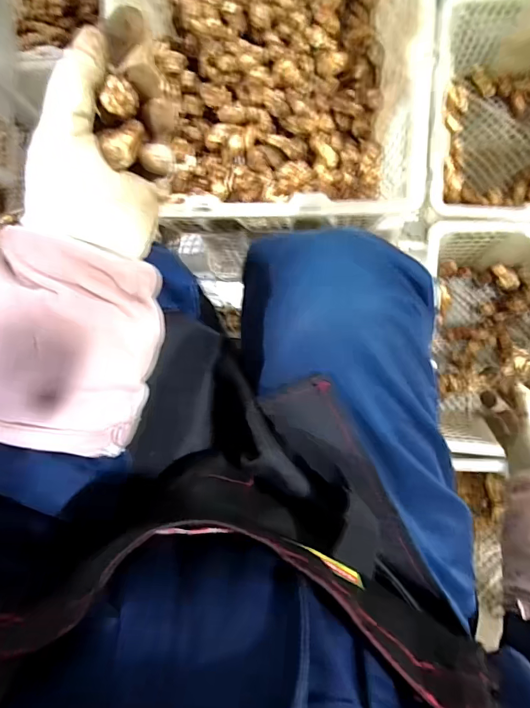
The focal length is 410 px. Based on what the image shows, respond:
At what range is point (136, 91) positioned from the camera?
24.2 centimetres

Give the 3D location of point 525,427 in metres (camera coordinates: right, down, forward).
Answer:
(0.277, 0.078, 0.437)

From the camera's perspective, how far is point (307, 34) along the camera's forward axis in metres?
0.527

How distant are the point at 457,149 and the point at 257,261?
2.053 ft

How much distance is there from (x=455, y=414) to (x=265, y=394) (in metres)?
0.593

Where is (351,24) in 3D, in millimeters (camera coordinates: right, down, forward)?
(120, -457, 571)

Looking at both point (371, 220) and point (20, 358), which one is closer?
point (20, 358)

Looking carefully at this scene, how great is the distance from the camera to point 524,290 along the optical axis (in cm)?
74.3

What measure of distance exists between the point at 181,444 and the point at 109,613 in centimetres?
19.5

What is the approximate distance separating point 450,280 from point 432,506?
57.4cm

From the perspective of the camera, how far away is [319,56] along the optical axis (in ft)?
1.741

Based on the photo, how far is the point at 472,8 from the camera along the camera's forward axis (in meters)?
0.660

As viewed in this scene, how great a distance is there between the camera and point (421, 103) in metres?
0.417

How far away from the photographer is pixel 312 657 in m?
0.143

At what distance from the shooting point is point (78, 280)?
0.231 meters

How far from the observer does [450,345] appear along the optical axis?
782mm

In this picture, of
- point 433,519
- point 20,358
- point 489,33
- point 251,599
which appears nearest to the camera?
point 251,599

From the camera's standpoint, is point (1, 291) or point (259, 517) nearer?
point (1, 291)

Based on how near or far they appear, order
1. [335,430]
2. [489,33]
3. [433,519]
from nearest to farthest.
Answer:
1. [335,430]
2. [433,519]
3. [489,33]

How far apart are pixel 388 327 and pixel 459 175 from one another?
2.092 feet

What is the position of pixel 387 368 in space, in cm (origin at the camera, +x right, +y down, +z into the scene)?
(8.6, 1.0, 28.9)

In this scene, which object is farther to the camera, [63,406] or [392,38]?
[392,38]

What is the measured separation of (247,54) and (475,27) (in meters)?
0.445
